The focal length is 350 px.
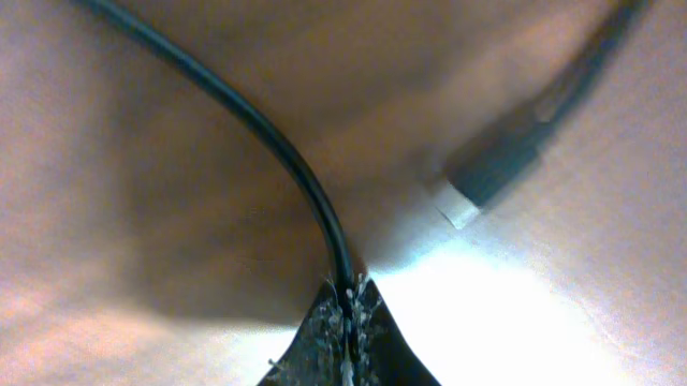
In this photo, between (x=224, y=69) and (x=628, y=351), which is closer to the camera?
(x=224, y=69)

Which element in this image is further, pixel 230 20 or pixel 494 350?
pixel 494 350

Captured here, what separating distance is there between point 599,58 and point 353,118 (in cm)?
6.3

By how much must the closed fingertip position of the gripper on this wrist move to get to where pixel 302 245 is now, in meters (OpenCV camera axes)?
(-0.010, -0.020, 0.000)

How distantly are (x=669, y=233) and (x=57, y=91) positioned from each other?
166 mm

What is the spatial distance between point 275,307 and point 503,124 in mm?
79

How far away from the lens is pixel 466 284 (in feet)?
0.32

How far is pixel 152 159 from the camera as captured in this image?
0.09m

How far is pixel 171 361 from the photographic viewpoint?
10.3 centimetres

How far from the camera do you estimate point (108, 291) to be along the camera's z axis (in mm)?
97

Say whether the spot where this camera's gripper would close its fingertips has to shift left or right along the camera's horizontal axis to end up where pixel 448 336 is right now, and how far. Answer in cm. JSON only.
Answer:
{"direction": "right", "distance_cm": 3.2}

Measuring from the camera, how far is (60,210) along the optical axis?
0.09 metres

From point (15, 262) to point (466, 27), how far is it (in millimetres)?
134

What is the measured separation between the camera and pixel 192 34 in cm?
8.3

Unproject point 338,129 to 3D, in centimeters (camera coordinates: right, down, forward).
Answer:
(0.0, -1.6, 8.9)

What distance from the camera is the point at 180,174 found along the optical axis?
0.09 m

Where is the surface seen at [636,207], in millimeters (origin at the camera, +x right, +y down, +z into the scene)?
(81, 4, 95)

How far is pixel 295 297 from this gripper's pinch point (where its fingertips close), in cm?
1.4

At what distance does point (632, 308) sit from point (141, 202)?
143 mm

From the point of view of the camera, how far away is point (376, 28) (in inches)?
3.28

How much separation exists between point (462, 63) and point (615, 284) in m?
0.08

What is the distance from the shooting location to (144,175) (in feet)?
0.30

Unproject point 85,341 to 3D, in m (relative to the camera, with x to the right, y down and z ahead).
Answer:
(-0.075, 0.044, 0.101)
